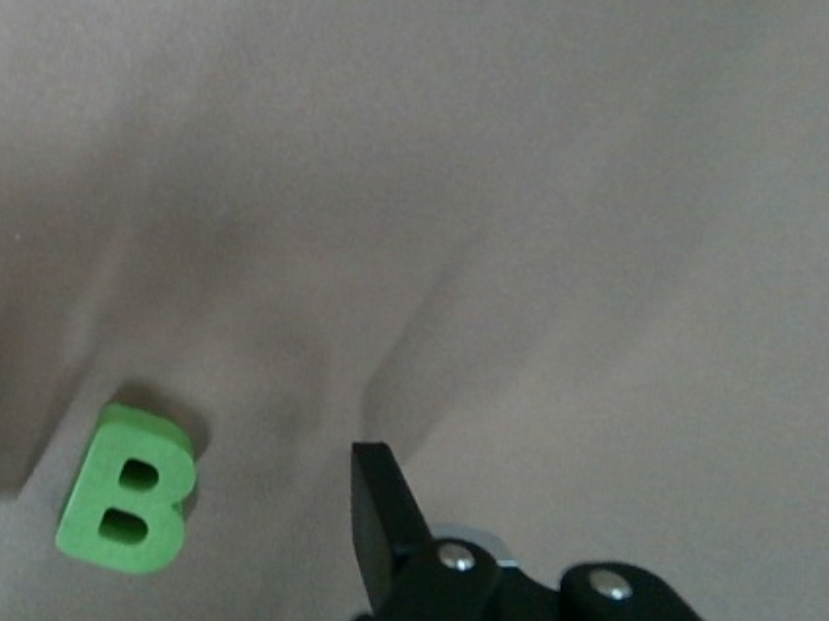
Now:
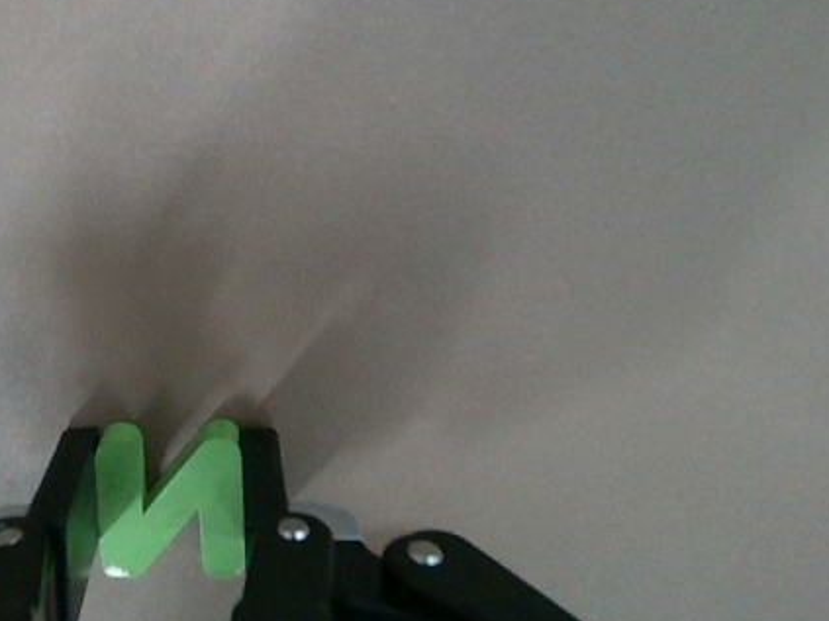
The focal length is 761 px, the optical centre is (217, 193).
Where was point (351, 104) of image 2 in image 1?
[34, 392]
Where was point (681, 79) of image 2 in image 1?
[336, 339]
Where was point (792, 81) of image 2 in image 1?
[438, 330]
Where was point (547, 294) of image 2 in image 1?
[246, 536]
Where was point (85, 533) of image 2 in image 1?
on the gripper
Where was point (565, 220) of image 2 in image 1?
[251, 471]
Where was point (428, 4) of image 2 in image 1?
[90, 299]
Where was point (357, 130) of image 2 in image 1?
[43, 414]
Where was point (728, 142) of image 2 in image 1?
[389, 388]
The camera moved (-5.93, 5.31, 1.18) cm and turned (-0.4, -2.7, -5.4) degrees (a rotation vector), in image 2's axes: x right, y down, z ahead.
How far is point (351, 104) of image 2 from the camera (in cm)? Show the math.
In image 1: (34, 392)
Lens distortion: small
Without the rotation = (34, 392) rotated by (0.4, 2.7, 5.4) degrees = (54, 368)
Parallax in x = 54 - 351 = -297 px
Pixels from centre = 54 - 217 = -163 px
Depth = (focal length · move right - pixels from centre · move ahead) / parallax = (761 · (-5.93) - (-163) · 1.18) / (-297) = (-4512.73 - (-192.34)) / (-297) = -4320.39 / (-297) = 14.5 cm
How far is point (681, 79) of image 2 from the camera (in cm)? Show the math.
In image 1: (336, 339)
Lens distortion: small
Without the rotation = (336, 339) rotated by (0.4, 2.7, 5.4) degrees = (359, 347)
Parallax in x = 359 - 681 = -322 px
Pixels from centre = 359 - 217 = 142 px
Depth = (focal length · move right - pixels from centre · move ahead) / parallax = (761 · (-5.93) - 142 · 1.18) / (-322) = (-4512.73 - 167.56) / (-322) = -4680.29 / (-322) = 14.5 cm
